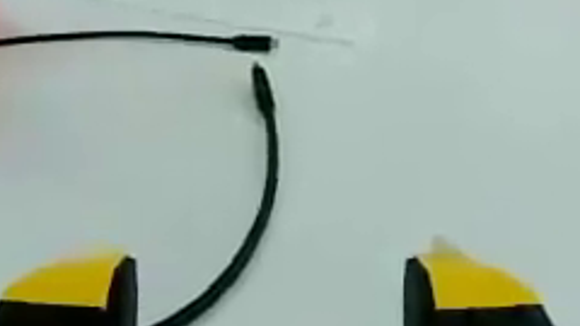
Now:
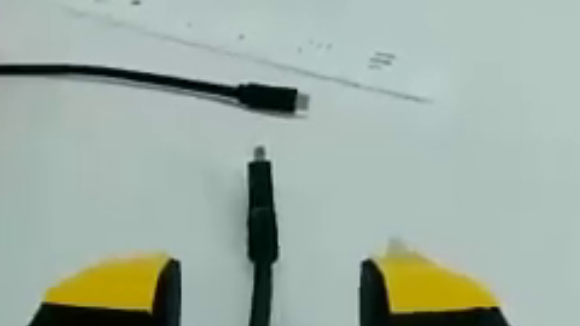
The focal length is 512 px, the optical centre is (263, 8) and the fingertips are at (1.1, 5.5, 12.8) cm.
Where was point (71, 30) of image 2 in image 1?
[98, 10]
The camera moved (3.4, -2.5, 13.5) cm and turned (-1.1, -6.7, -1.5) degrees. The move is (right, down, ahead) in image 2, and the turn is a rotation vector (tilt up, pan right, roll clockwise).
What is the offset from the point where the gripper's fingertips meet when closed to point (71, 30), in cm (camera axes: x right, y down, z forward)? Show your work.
Match in image 1: (98, 10)
Lens distortion: small
With the camera's turn undone = (98, 10) rotated by (1.1, 6.7, 1.5) degrees = (162, -3)
Parallax in x = 162 - 71 = 91 px
Pixels from centre = 162 - 263 = -101 px
Depth = (focal length · move right - pixels from centre · move ahead) / parallax = (512 · 3.4 - (-101) · 13.5) / 91 = (1740.8 - (-1363.5)) / 91 = 3104.3 / 91 = 34.1 cm
Right of the camera ≈ -13.5 cm
Down from the camera ≈ 1.5 cm
From the fingertips = (right, down, depth) - fingertips = (-13.5, 1.5, 34.1) - (1.1, 5.5, 12.8) = (-14.6, -4.0, 21.3) cm
If I closed now, would that point be between the fingertips? no
